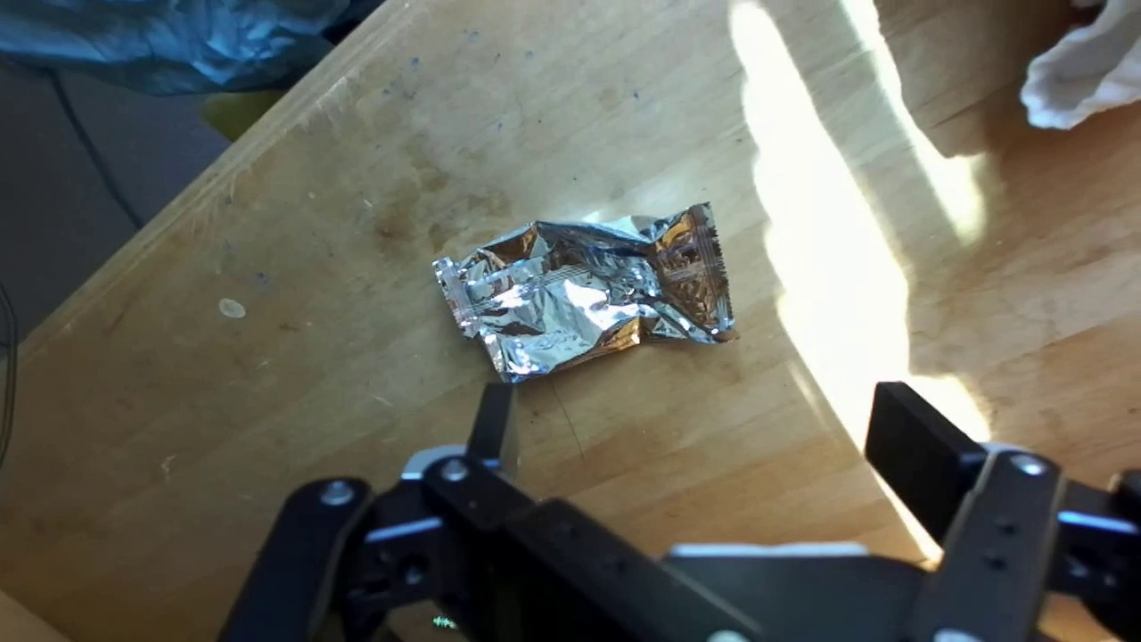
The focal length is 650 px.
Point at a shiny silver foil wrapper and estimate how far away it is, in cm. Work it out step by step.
Location: (572, 291)
Endpoints: (455, 316), (723, 263)
Apparent size = sqrt((723 - 455)^2 + (316 - 263)^2) = 273 px
Physical size: about 15.5 cm
Depth = focal length * physical size / apparent size = 650 * 15.5 / 273 = 36.9 cm
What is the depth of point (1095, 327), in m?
0.347
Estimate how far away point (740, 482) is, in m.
0.433
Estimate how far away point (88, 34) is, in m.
0.374
